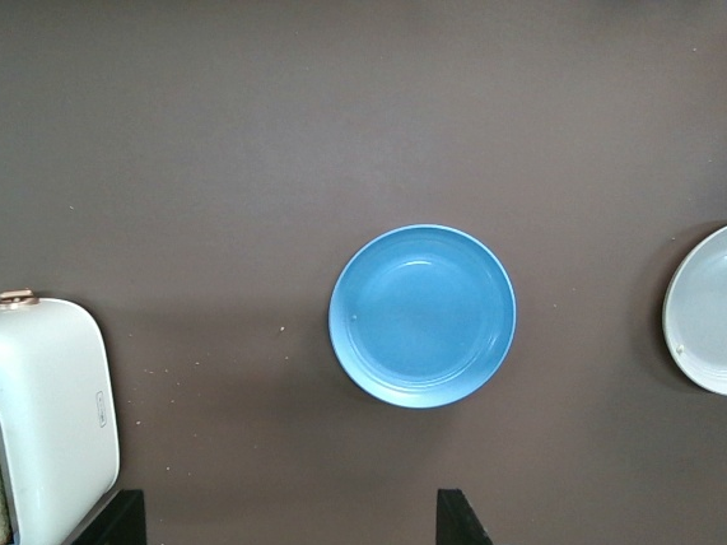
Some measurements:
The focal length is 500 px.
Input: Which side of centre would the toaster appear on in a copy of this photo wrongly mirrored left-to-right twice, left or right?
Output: Left.
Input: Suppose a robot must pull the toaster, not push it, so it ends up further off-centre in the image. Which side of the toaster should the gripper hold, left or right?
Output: Left.
